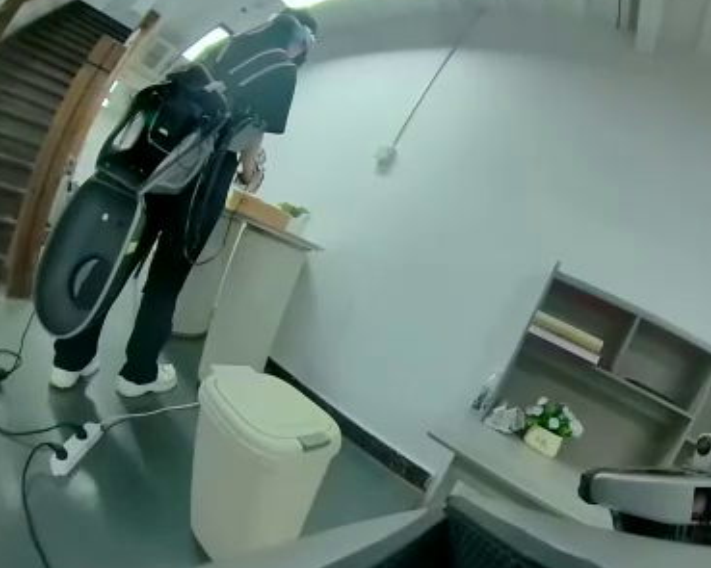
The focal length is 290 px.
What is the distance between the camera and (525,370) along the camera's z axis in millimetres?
903

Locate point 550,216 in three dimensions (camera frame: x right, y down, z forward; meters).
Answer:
(0.750, -0.311, 1.007)

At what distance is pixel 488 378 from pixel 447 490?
51.5 centimetres

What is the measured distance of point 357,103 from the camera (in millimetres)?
1885

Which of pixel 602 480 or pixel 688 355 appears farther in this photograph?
pixel 688 355

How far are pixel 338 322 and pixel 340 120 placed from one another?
1.338 meters

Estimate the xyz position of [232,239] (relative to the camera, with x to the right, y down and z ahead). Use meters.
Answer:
(-0.728, -0.272, 1.799)

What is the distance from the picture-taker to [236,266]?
4.229 feet

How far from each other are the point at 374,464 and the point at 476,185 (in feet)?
4.436

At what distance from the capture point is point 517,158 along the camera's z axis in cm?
115.5

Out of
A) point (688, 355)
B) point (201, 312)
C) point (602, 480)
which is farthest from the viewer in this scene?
point (201, 312)

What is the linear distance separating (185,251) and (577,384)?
1582 mm

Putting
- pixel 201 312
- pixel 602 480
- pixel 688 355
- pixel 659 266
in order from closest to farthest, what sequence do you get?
pixel 602 480
pixel 688 355
pixel 659 266
pixel 201 312

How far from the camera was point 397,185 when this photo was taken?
149.1 centimetres

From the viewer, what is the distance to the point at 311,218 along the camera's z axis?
1.811m

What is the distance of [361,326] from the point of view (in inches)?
55.45

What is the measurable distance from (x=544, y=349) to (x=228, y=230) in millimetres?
1695

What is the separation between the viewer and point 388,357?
1.282m

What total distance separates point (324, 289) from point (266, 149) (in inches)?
56.99

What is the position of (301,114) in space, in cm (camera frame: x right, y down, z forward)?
(-45.4, -128.2, 223.3)

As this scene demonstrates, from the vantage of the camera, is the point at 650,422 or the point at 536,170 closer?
the point at 650,422

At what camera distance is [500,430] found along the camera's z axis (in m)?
0.798

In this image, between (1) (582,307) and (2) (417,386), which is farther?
(2) (417,386)
